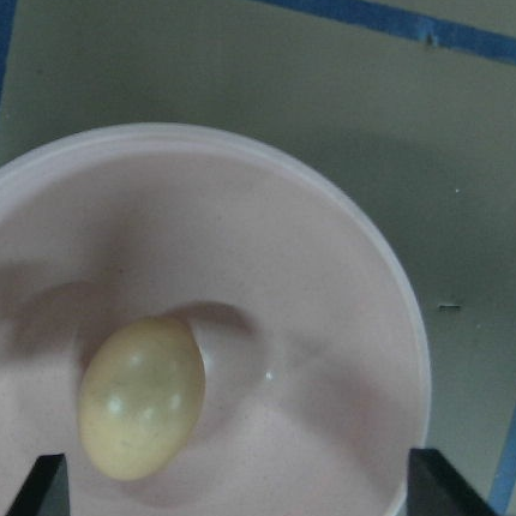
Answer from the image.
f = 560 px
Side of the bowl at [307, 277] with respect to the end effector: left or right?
right
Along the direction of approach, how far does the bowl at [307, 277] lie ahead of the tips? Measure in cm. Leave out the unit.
3.9
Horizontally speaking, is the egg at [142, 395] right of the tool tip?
no
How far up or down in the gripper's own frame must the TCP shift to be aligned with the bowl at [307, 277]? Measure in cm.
5.0 up
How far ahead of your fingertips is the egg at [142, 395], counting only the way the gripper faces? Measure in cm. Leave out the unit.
2.3
